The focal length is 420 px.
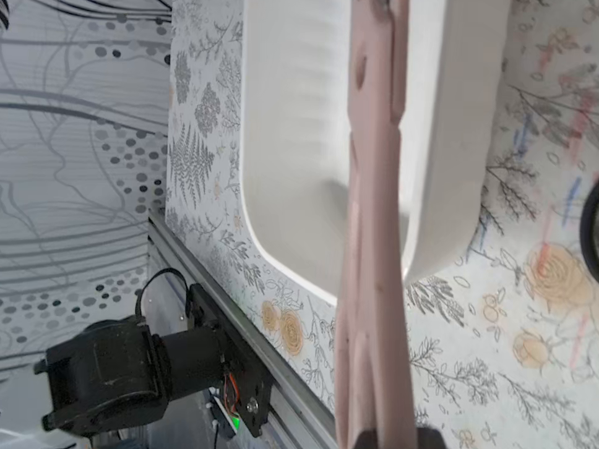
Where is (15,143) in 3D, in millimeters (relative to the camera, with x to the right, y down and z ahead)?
(-356, -99, 643)

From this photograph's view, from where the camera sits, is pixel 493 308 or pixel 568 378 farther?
pixel 493 308

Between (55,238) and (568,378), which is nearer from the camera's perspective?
(568,378)

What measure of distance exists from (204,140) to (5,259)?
13.92 inches

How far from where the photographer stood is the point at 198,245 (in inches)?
22.76

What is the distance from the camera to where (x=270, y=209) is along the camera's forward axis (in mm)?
304

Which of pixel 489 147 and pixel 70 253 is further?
pixel 70 253

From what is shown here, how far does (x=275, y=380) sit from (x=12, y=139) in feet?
1.54

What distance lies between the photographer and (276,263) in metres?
0.27

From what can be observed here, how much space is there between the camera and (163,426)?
0.76 meters

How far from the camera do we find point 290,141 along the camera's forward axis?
30.8 cm

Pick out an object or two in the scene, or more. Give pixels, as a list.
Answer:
- pale pink scissors [376,133]

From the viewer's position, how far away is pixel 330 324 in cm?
33.7

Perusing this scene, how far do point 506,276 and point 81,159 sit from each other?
0.65 m

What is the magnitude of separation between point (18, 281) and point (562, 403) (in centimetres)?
73.6

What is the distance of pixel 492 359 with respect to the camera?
0.682 ft

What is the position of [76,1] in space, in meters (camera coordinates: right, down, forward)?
(-0.275, -0.268, 0.612)

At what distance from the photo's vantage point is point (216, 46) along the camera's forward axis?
48.2cm
